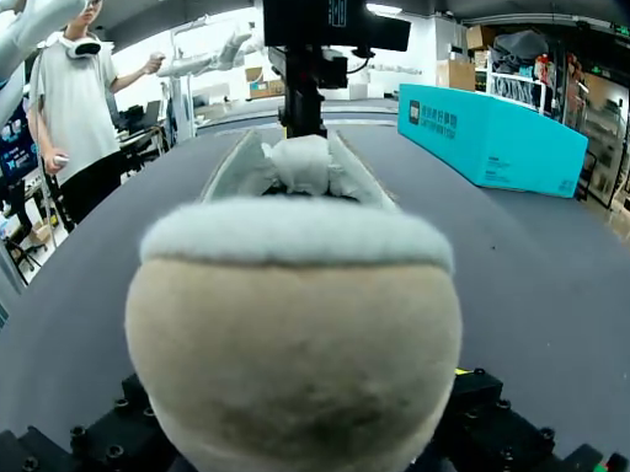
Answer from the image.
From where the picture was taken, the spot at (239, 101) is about 3790 mm away.
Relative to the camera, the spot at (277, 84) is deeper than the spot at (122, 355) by 3541 mm.
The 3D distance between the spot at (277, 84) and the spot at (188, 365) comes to 4451 mm.
